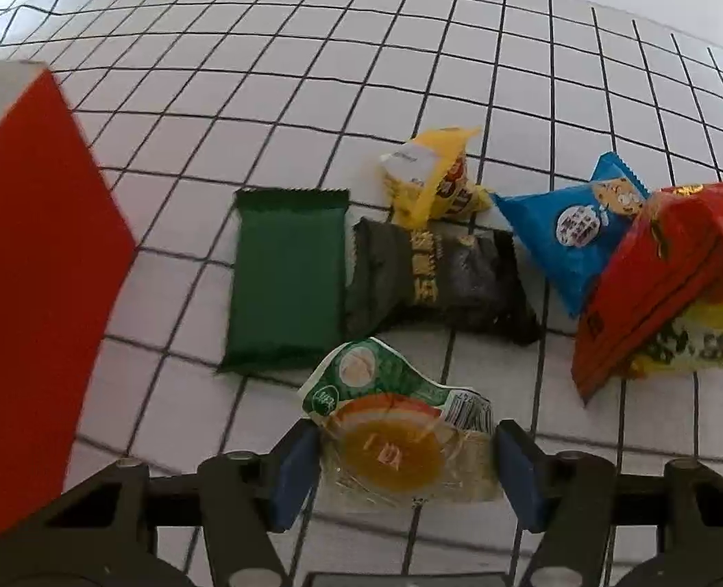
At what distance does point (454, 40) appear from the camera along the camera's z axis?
315 millimetres

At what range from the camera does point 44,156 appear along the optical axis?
0.15 metres

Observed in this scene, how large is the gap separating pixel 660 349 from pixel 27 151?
0.22m

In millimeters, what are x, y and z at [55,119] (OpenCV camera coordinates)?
(-110, -62, 152)

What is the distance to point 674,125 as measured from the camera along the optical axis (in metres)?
0.28

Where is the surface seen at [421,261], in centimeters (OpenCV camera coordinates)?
(2.1, -1.1, 18.4)

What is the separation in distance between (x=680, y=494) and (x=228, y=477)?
8.2cm

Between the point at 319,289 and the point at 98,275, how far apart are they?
0.316 feet

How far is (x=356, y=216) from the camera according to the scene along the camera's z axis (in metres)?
0.23

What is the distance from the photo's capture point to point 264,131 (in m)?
0.27

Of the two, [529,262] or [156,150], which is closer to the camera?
[529,262]

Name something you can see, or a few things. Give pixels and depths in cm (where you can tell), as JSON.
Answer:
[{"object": "clear orange-label packet", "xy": [406, 448]}, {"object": "table", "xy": [549, 78], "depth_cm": 29.5}]

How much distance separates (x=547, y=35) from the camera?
12.72 inches

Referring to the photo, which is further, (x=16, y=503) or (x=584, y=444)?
(x=584, y=444)

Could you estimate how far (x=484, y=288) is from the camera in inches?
7.27

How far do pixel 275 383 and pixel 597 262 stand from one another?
0.438ft

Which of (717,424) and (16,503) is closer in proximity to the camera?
(16,503)

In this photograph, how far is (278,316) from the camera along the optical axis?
0.20 metres
